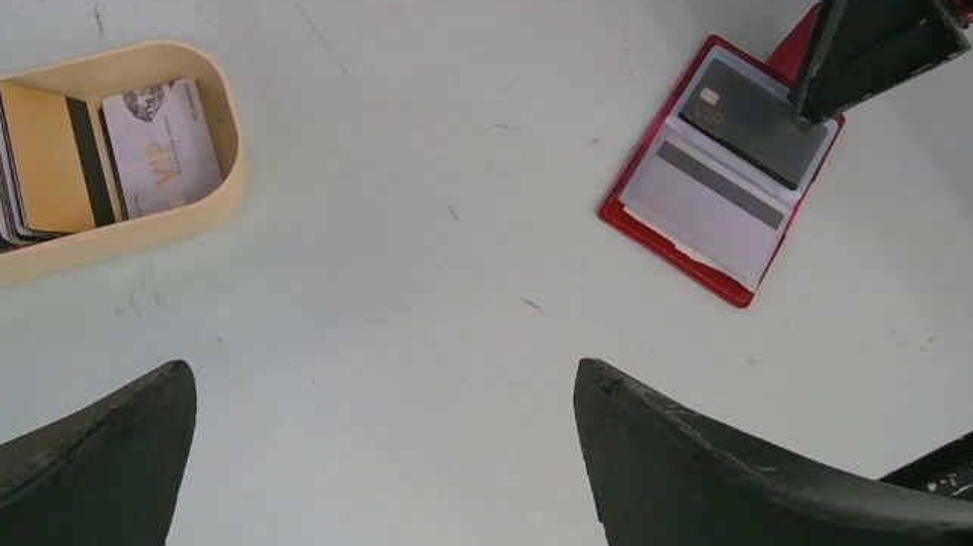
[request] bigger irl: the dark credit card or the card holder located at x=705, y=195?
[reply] the card holder
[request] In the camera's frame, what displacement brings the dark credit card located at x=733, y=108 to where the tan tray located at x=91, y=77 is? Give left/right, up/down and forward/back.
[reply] left by 38 centimeters / up by 0 centimeters / back by 5 centimeters
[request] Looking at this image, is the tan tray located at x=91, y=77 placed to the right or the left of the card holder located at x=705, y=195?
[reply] left
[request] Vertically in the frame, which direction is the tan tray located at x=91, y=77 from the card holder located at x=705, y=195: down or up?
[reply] up
